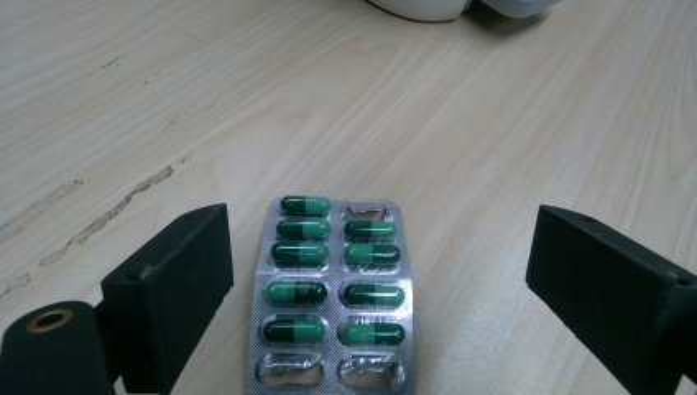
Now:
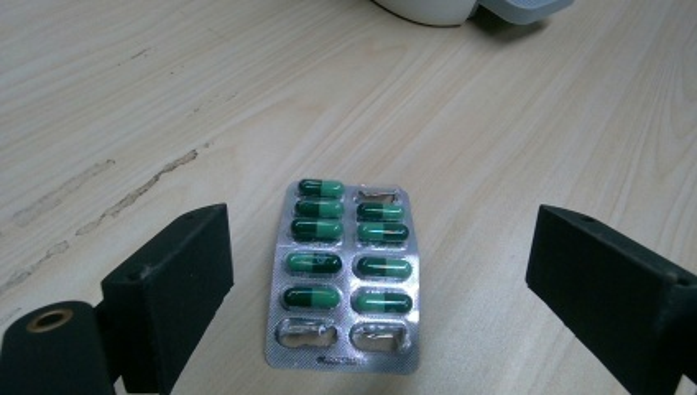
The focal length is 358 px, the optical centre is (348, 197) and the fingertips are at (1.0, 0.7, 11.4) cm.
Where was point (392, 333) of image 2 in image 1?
[383, 368]
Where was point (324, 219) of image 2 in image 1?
[308, 241]
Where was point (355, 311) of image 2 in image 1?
[343, 344]
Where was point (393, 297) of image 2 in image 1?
[384, 327]
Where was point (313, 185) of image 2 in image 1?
[296, 202]
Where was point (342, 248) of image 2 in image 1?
[327, 273]
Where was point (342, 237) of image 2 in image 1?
[328, 261]
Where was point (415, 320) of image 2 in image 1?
[408, 351]
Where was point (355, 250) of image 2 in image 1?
[342, 276]
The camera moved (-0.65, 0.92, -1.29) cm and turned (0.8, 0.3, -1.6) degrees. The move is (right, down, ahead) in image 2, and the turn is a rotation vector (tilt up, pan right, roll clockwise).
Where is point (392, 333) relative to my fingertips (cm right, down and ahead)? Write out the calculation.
In image 1: (383, 368)
Lens distortion: small
Without the rotation = (383, 368) rotated by (-0.8, -0.3, 1.6) degrees = (376, 375)
Shift in y = 375 − 333 = 42 px
Pixels from centre = 375 − 197 = 178 px
Depth = (focal length × move down − pixels from centre × move ahead) / shift = (358 × 0.92 − 178 × (-1.29)) / 42 = (329.36 − (-229.62)) / 42 = 558.98 / 42 = 13.3 cm
Right of the camera = (x − centre x) × depth / focal length = (392 − 348) × 13.3 / 358 = 1.6 cm
Down from the camera = (y − centre y) × depth / focal length = (333 − 197) × 13.3 / 358 = 5.1 cm
Offset = (right, down, depth) − fingertips = (1.6, 5.1, 13.3) − (1.0, 0.7, 11.4) = (0.6, 4.4, 1.9) cm
Between the fingers? no
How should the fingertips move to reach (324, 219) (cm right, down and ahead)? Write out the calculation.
In image 1: (308, 241)
Lens distortion: small
Without the rotation = (308, 241) rotated by (-0.8, -0.3, 1.6) degrees = (305, 245)
Shift in y = 245 − 219 = 26 px
Pixels from centre = 245 − 197 = 48 px
Depth = (focal length × move down − pixels from centre × move ahead) / shift = (358 × 0.92 − 48 × (-1.29)) / 26 = (329.36 − (-61.92)) / 26 = 391.28 / 26 = 15.0 cm
Right of the camera = (x − centre x) × depth / focal length = (324 − 348) × 15.0 / 358 = -1.0 cm
Down from the camera = (y − centre y) × depth / focal length = (219 − 197) × 15.0 / 358 = 0.9 cm
Offset = (right, down, depth) − fingertips = (-1.0, 0.9, 15.0) − (1.0, 0.7, 11.4) = (-2.0, 0.2, 3.6) cm
Between the fingers? no
